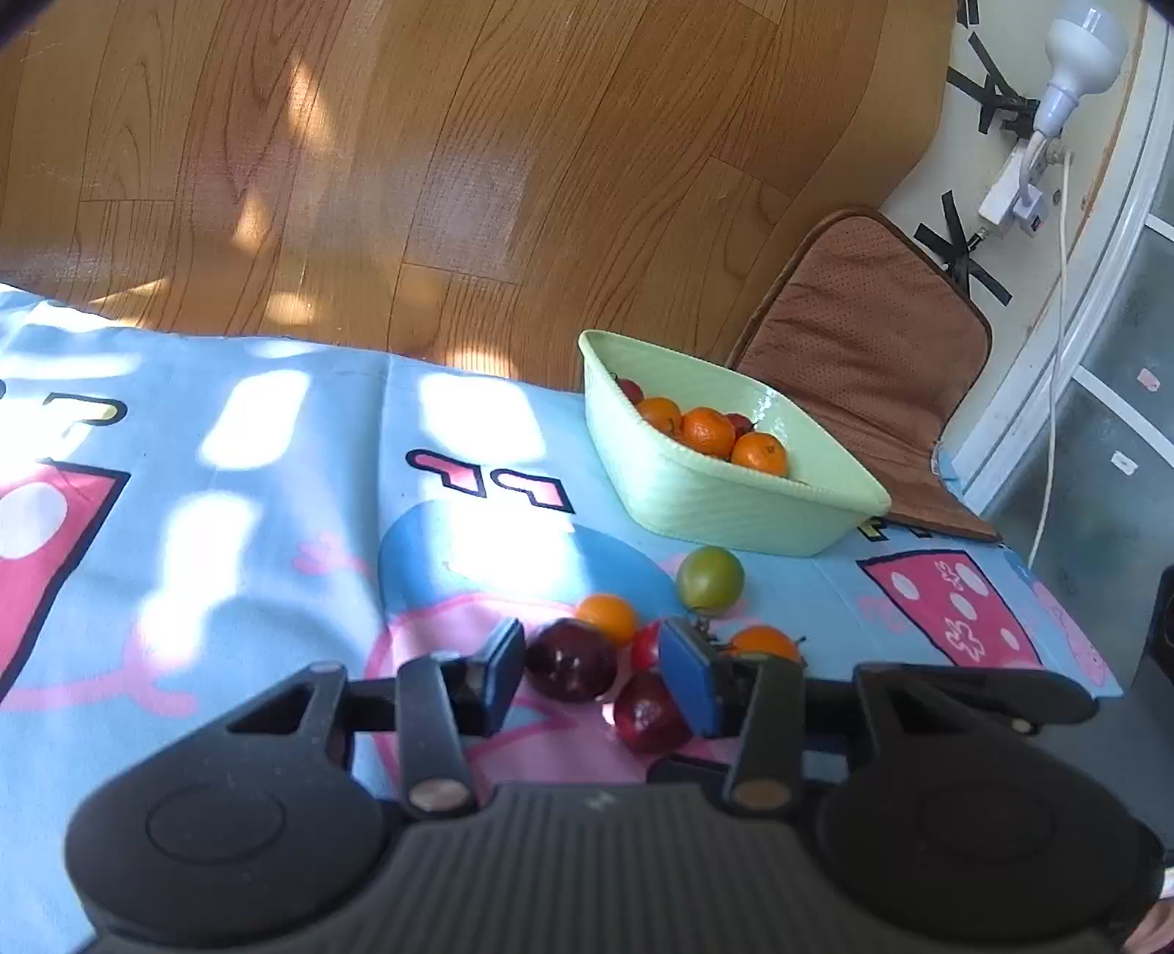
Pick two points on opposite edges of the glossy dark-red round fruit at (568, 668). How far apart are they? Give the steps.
Physical size ≈ 2.5 cm
Edge pixels: (559, 701), (582, 625)
Apparent size = sqrt((582 - 559)^2 + (701 - 625)^2) = 79 px
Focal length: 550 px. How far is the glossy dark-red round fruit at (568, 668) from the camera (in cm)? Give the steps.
Distance = focal length * physical size / apparent size = 550 * 2.5 / 79 = 17.4 cm
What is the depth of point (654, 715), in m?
0.154
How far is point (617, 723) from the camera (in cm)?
16.1
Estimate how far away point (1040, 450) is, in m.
0.587
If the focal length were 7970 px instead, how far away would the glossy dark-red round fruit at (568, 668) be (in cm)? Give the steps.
Distance = focal length * physical size / apparent size = 7970 * 2.5 / 79 = 252.2 cm
